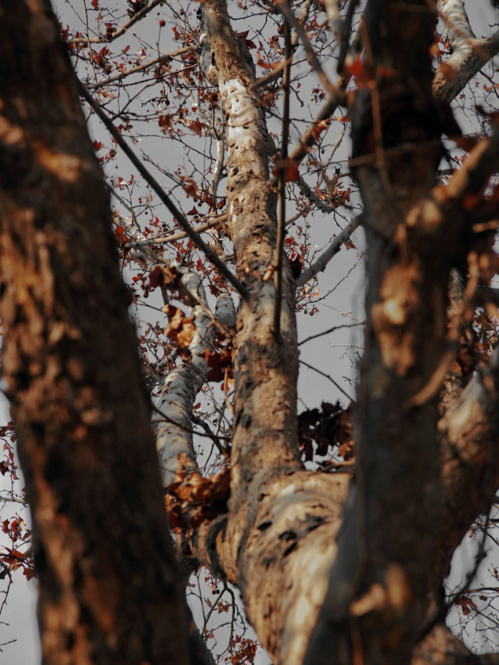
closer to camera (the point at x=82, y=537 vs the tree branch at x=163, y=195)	the point at x=82, y=537
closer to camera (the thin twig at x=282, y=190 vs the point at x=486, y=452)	the point at x=486, y=452
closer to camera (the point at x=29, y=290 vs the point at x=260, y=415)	the point at x=29, y=290
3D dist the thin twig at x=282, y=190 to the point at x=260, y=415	1.8 feet
